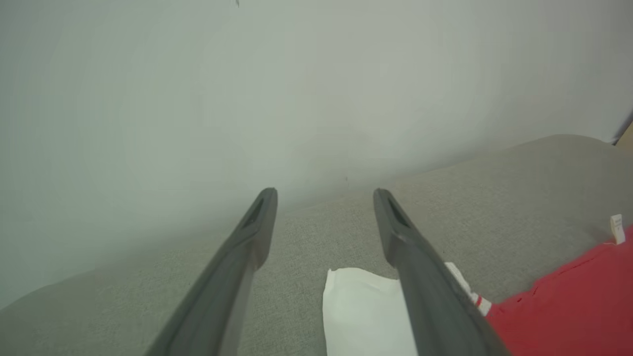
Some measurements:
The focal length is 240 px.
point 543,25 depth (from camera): 45.5 centimeters
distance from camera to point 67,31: 26.2 centimeters
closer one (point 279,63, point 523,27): point 279,63
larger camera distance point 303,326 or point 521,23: point 521,23
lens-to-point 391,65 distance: 40.6 centimeters
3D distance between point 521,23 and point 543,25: 6.9 centimeters
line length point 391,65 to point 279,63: 19.2 centimeters
